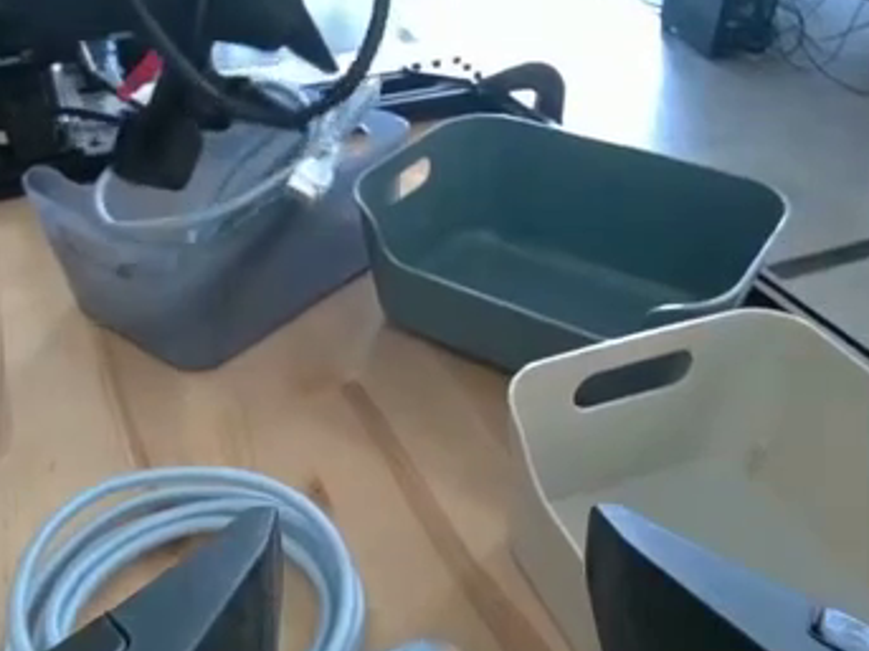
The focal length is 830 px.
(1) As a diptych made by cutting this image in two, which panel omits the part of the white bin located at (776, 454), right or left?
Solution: Left.
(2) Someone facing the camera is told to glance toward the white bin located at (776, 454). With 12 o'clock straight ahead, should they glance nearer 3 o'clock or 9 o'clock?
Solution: 9 o'clock.
